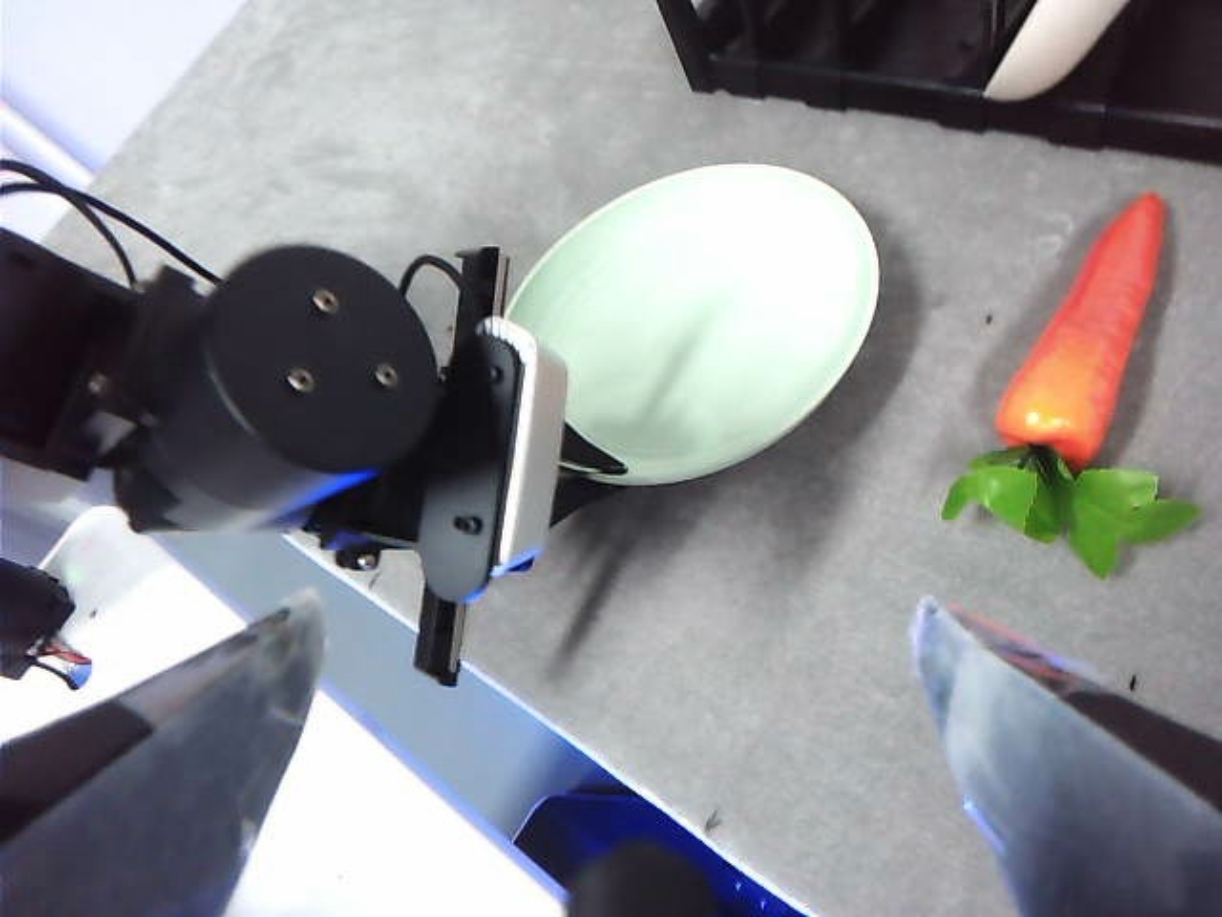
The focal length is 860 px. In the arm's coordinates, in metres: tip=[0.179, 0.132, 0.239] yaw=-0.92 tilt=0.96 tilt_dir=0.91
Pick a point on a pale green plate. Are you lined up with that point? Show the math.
Pale green plate: at (707, 306)
Spot straight below the gripper: (830, 832)
Error right in the image: about -0.032 m
Error up in the image: about 0.253 m
Image right, in the arm's axes = (cos(yaw), sin(yaw)) = (cos(-0.92), sin(-0.92)) = (0.606, -0.796)
Image up, in the arm's axes = (-sin(yaw), cos(yaw)) = (0.796, 0.606)
Move = error right * image right + error up * image up = -0.032 * (0.606, -0.796) + 0.253 * (0.796, 0.606) = (0.182, 0.179) m
Target = tip + move = (0.179, 0.132) + (0.182, 0.179) = (0.361, 0.311) m
Length of the move = sqrt(0.182^2 + 0.179^2) = 0.255 m
Lined up (within 0.02 m)? 0.255 >= 0.02, so no
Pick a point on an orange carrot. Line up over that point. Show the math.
Orange carrot: at (1091, 344)
Spot straight below the gripper: (830, 832)
Error right in the image: about 0.124 m
Error up in the image: about 0.162 m
Image right, in the arm's axes = (cos(yaw), sin(yaw)) = (cos(-0.92), sin(-0.92)) = (0.606, -0.796)
Image up, in the arm's axes = (-sin(yaw), cos(yaw)) = (0.796, 0.606)
Move = error right * image right + error up * image up = 0.124 * (0.606, -0.796) + 0.162 * (0.796, 0.606) = (0.204, -0.001) m
Target = tip + move = (0.179, 0.132) + (0.204, -0.001) = (0.383, 0.131) m
Length of the move = sqrt(0.204^2 + (-0.001)^2) = 0.204 m
Lined up already (within 0.02 m)? 0.204 >= 0.02, so no
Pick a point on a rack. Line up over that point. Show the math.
Rack: at (858, 77)
Spot straight below the gripper: (830, 832)
Error right in the image: about 0.061 m
Error up in the image: about 0.357 m
Image right, in the arm's axes = (cos(yaw), sin(yaw)) = (cos(-0.92), sin(-0.92)) = (0.606, -0.796)
Image up, in the arm's axes = (-sin(yaw), cos(yaw)) = (0.796, 0.606)
Move = error right * image right + error up * image up = 0.061 * (0.606, -0.796) + 0.357 * (0.796, 0.606) = (0.321, 0.168) m
Target = tip + move = (0.179, 0.132) + (0.321, 0.168) = (0.500, 0.300) m
Length of the move = sqrt(0.321^2 + 0.168^2) = 0.362 m
Lined up already (within 0.02 m)? 0.362 >= 0.02, so no
